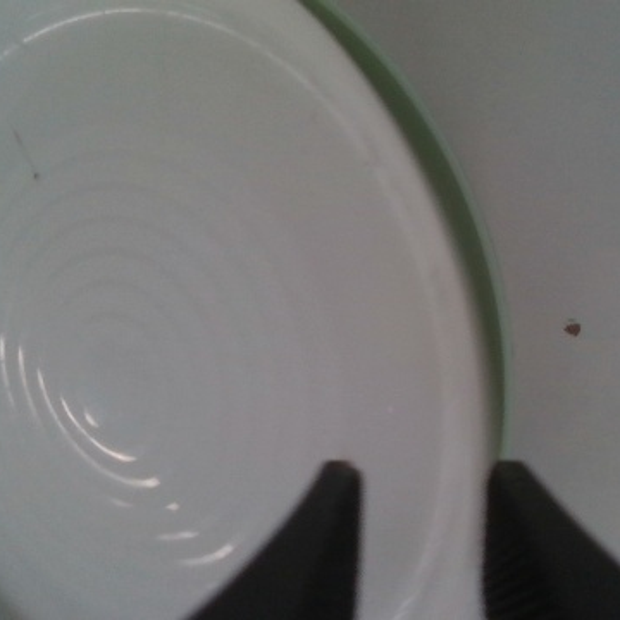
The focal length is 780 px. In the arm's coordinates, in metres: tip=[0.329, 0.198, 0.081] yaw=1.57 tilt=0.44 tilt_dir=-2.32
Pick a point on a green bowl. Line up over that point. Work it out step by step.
Green bowl: pixel (471, 243)
Where the gripper would land: (504, 428)
Error right in the image ≈ -0.007 m
Error up in the image ≈ 0.043 m
Image right, in the arm's axes = (cos(yaw), sin(yaw)) = (cos(1.57), sin(1.57)) = (0.001, 1.000)
Image up, in the arm's axes = (-sin(yaw), cos(yaw)) = (-1.000, 0.001)
Move = error right × image right + error up × image up = -0.007 × (0.001, 1.000) + 0.043 × (-1.000, 0.001) = (-0.043, -0.007) m
New position = tip + move = (0.329, 0.198) + (-0.043, -0.007) = (0.286, 0.191) m
Length of the move = √((-0.043)² + (-0.007)²) = 0.044 m
Lined up to begin with (within 0.02 m)? 0.044 ≥ 0.02, so no
